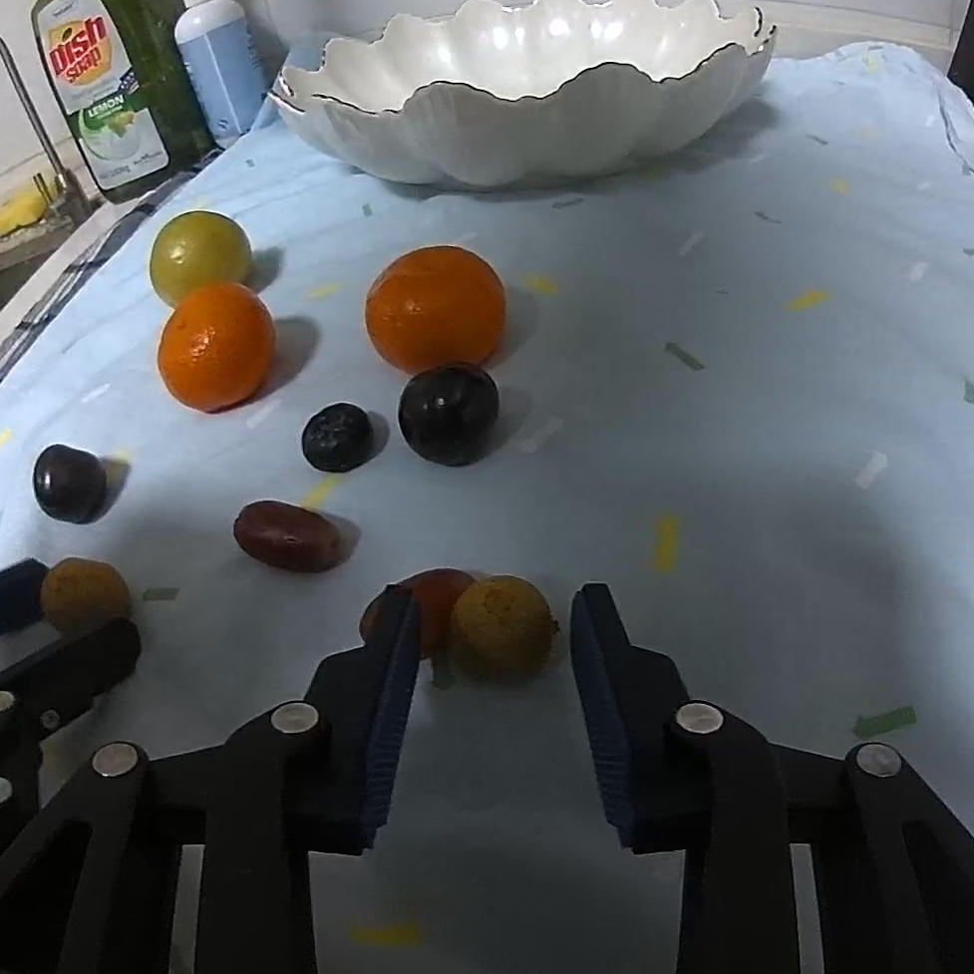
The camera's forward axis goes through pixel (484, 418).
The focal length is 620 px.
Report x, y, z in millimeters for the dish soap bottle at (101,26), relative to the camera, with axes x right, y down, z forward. (-298, -310, 315)
